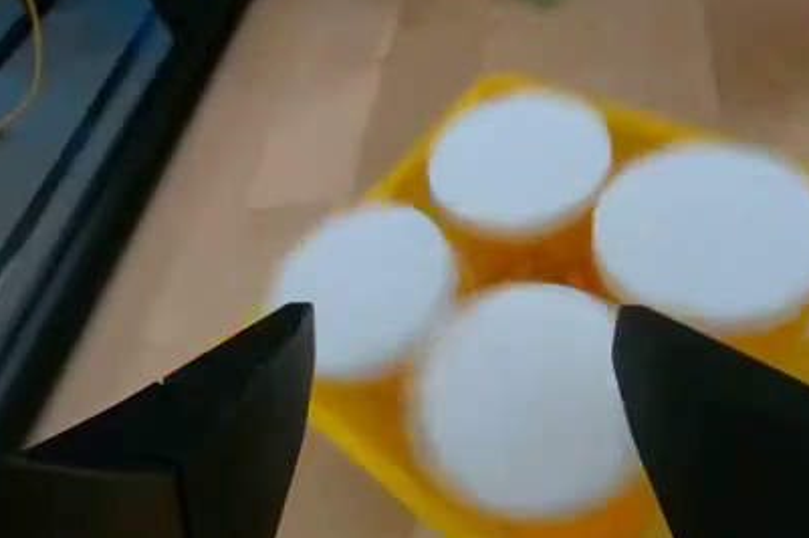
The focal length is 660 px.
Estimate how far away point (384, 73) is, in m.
0.31
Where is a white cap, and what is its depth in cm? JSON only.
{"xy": [517, 410], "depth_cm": 12.2}
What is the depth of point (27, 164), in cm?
195.2
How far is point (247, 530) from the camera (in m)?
0.08
